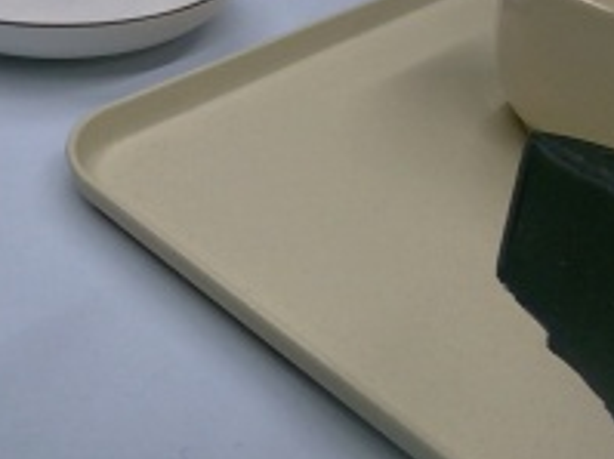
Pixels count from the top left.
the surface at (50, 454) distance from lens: 14.4 cm.
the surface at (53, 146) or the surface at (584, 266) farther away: The surface at (53, 146).
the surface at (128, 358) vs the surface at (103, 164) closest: The surface at (128, 358).
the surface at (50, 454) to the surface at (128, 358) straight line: 3.2 cm.
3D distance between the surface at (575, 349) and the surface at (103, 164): 17.4 cm.
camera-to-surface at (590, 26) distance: 22.4 cm.
